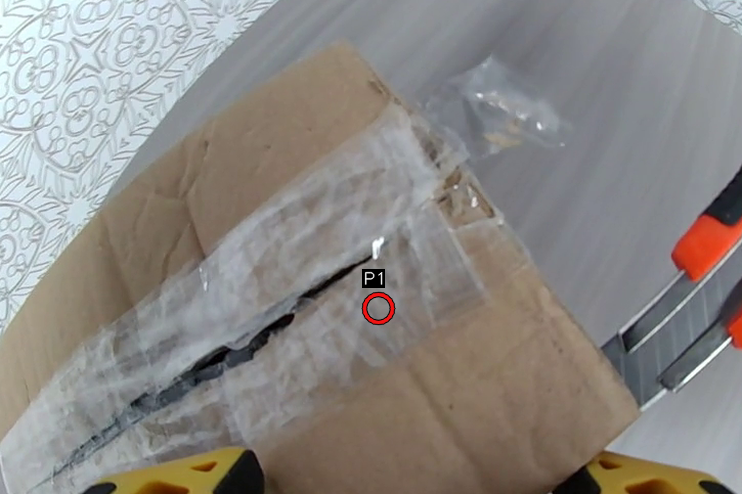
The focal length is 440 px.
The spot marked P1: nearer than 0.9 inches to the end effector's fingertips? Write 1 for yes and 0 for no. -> 0
